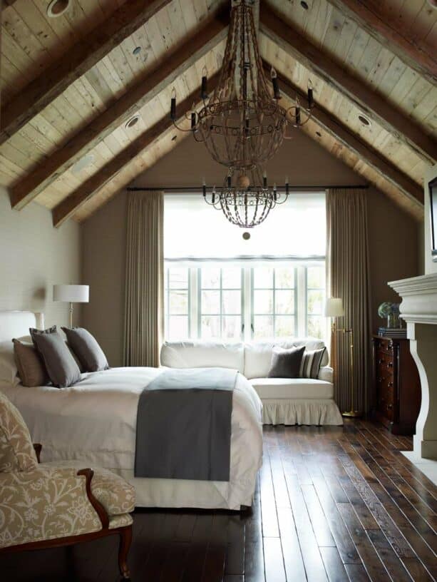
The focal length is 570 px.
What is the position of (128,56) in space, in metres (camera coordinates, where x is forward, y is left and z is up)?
(4.88, 0.77, 2.00)

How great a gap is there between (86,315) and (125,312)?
580 mm

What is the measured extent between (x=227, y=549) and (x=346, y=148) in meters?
5.17

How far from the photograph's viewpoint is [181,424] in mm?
3809

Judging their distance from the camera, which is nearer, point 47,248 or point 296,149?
point 47,248

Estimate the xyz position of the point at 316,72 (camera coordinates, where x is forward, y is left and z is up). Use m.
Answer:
(5.16, -0.89, 1.98)

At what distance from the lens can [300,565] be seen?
2908mm

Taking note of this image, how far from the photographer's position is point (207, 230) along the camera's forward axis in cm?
762

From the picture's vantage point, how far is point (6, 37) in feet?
12.1

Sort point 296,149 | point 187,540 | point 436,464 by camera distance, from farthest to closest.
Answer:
point 296,149 → point 436,464 → point 187,540

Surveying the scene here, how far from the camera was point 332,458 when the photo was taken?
4992 mm

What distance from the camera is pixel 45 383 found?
427cm

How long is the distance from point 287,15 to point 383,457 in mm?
4006

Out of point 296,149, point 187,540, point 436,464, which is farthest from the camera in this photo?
point 296,149

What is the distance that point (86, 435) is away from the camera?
12.5ft

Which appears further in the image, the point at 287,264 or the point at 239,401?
the point at 287,264

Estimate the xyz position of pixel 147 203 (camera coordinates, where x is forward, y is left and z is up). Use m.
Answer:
(7.49, 0.93, 1.15)

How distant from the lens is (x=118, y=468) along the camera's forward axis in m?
3.80

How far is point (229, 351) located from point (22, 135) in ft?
11.8

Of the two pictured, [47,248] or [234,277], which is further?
[234,277]

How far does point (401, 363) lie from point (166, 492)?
124 inches

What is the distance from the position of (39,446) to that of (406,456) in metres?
3.31

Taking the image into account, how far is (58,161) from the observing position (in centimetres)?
535
